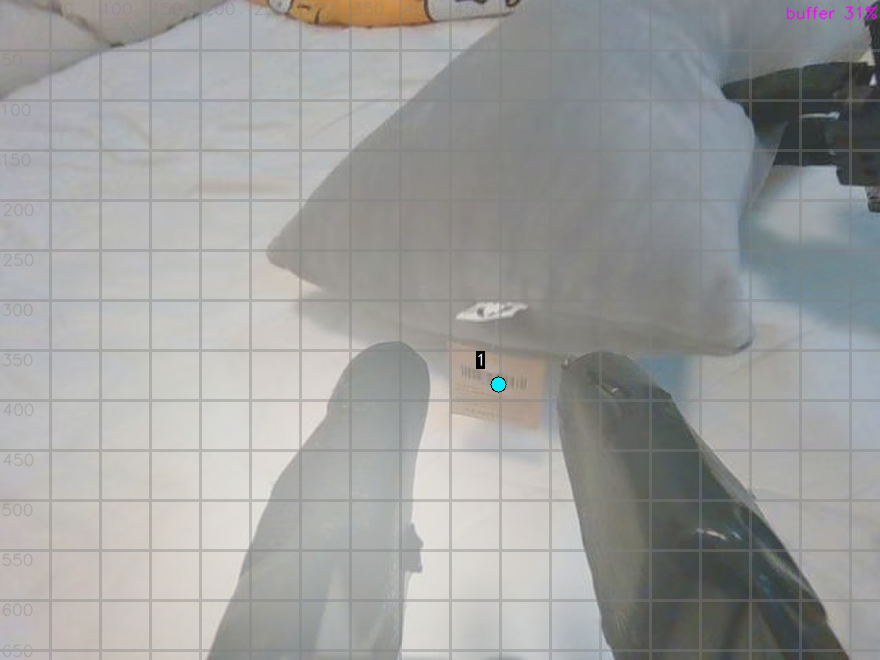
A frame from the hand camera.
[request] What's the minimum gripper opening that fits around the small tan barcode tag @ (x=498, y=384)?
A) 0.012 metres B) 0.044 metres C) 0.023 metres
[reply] B
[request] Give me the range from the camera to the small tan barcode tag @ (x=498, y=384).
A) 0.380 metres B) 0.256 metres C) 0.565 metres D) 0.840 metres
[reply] B
